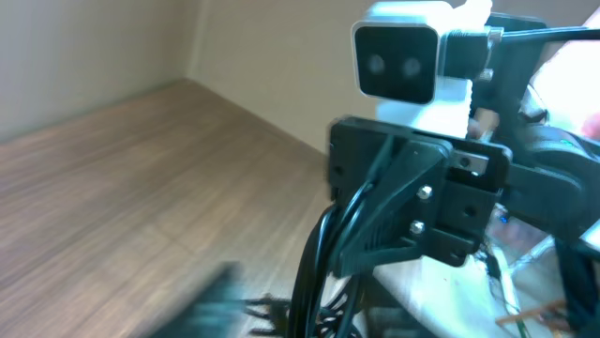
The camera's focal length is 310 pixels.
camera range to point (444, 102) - 15.5cm
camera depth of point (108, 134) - 60.7cm
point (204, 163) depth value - 65.3cm
